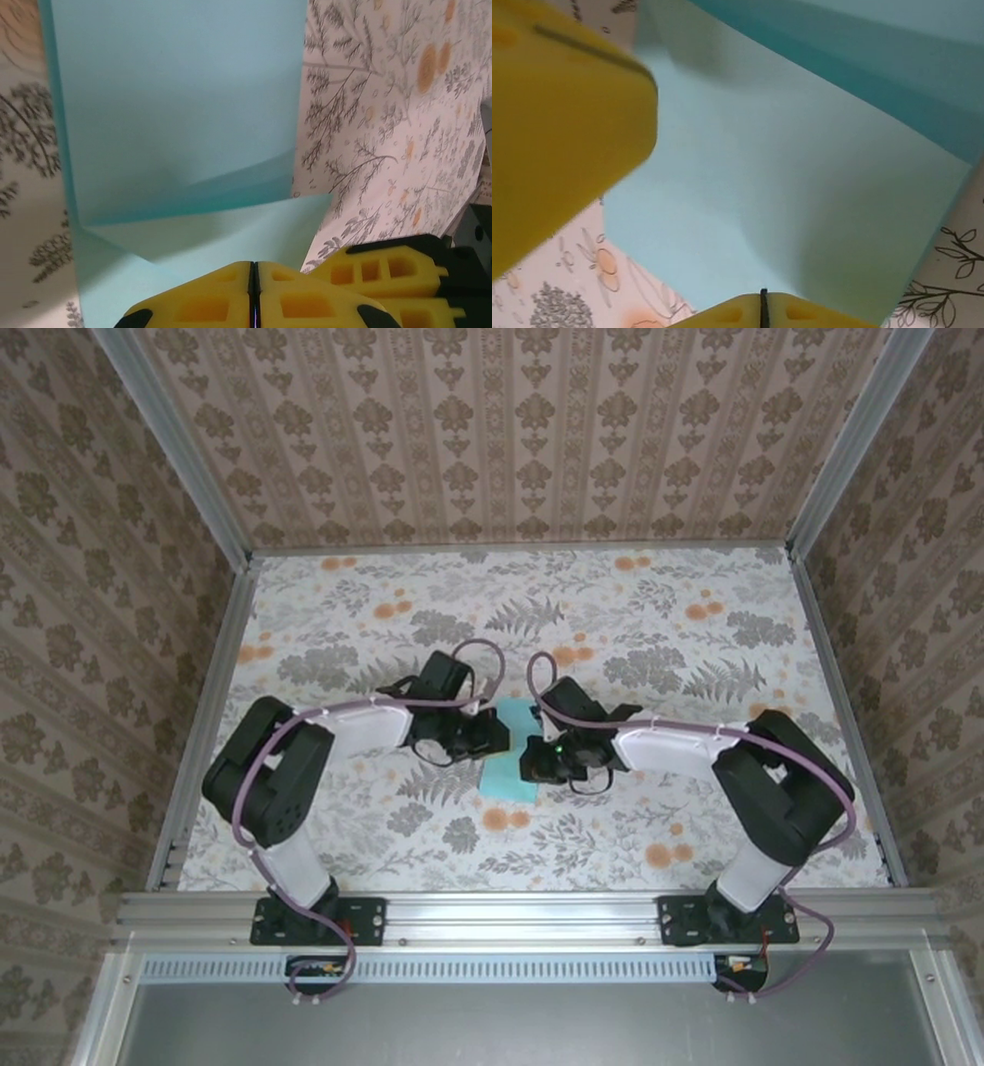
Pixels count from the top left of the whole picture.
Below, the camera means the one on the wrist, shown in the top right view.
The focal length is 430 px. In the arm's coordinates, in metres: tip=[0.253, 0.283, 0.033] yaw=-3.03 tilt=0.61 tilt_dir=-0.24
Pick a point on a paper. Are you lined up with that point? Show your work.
Paper: pixel (821, 184)
Going straight down, the gripper lands at: (806, 271)
Gap right in the picture ≈ 0.004 m
Gap up in the picture ≈ 0.025 m
Picture right, in the arm's axes = (cos(yaw), sin(yaw)) = (cos(-3.03), sin(-3.03)) = (-0.994, -0.111)
Picture up, in the arm's axes = (-sin(yaw), cos(yaw)) = (0.111, -0.994)
Move = gap right · picture right + gap up · picture up = 0.004 · (-0.994, -0.111) + 0.025 · (0.111, -0.994) = (-0.001, -0.025) m
Target = tip + move = (0.253, 0.283) + (-0.001, -0.025) = (0.252, 0.258) m
Distance to move = √((-0.001)² + (-0.025)²) = 0.025 m
Lined up (within 0.02 m)? 0.025 ≥ 0.02, so no
